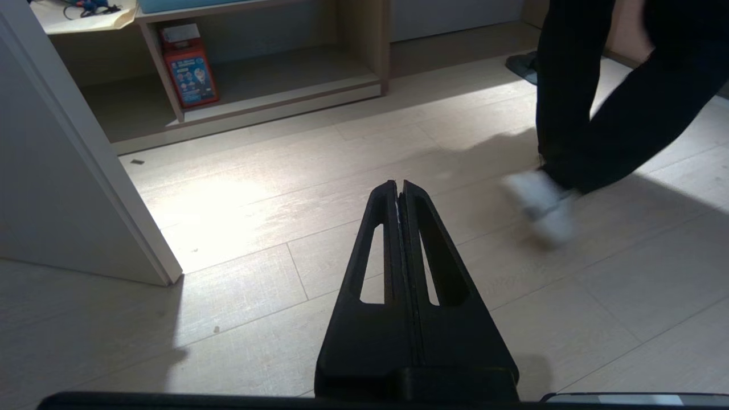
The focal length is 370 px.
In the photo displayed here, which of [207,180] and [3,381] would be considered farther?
[207,180]

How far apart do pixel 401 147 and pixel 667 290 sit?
2.762ft

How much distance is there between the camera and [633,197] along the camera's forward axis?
110.2cm

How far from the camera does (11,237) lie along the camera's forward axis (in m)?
0.875

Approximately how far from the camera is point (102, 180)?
0.671 metres

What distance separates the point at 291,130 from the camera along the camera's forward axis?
1.403 meters

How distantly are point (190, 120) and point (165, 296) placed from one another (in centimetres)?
70.6

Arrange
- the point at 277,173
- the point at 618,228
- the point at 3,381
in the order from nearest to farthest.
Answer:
the point at 3,381, the point at 618,228, the point at 277,173

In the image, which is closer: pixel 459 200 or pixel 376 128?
pixel 459 200

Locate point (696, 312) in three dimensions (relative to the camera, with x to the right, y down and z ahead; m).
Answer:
(0.737, 0.236, 0.820)

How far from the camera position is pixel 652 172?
1184mm

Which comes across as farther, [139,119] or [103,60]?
[103,60]

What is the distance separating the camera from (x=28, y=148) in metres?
0.645

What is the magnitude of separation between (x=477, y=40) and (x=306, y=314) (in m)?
1.823

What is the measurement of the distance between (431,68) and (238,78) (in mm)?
896

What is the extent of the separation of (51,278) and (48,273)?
24mm

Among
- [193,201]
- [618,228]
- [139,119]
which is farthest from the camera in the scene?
[139,119]

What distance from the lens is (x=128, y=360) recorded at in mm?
763

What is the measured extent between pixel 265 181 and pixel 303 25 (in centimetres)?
94.5

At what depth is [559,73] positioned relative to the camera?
3.138 ft

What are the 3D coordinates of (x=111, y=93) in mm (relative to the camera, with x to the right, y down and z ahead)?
(-1023, -456, 1465)

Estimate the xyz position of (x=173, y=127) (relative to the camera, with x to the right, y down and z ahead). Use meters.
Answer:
(-0.685, -0.283, 1.301)

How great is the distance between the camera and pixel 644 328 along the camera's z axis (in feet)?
2.609
